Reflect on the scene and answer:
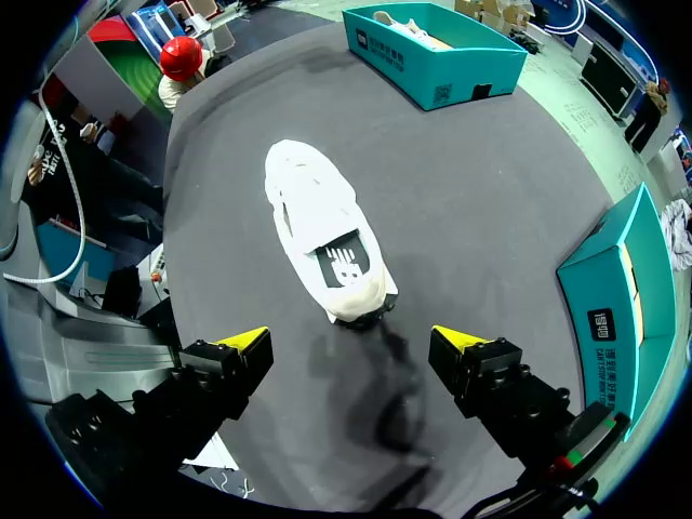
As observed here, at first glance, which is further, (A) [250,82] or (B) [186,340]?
(A) [250,82]

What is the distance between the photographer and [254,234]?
13.46 inches

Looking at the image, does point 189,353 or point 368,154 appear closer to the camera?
point 189,353

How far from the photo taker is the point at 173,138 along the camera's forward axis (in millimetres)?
480

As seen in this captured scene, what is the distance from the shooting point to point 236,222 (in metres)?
0.353

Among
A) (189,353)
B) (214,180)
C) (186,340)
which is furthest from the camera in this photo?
(214,180)

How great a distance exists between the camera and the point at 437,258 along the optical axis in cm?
29.5

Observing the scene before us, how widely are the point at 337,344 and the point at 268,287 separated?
12.8 centimetres

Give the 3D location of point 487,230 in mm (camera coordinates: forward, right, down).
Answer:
(296, 201, -26)

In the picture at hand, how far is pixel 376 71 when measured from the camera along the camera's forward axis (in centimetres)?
42.9

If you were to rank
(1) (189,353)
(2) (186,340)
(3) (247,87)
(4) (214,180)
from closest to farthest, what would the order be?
(1) (189,353) < (2) (186,340) < (4) (214,180) < (3) (247,87)

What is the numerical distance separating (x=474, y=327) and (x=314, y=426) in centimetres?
26.0

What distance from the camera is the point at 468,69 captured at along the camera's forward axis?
27.8 centimetres

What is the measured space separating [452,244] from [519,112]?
40.0 centimetres

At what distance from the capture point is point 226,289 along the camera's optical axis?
0.322 m

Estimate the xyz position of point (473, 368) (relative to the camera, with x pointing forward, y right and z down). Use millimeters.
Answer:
(61, 41, 40)

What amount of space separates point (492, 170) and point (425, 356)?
1.031 ft

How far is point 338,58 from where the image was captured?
468 millimetres

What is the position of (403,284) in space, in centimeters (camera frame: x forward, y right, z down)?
(29.2, 6.9, 4.7)

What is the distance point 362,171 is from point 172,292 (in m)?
0.414

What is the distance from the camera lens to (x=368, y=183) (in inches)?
13.41

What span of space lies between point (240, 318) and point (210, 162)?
1.122ft
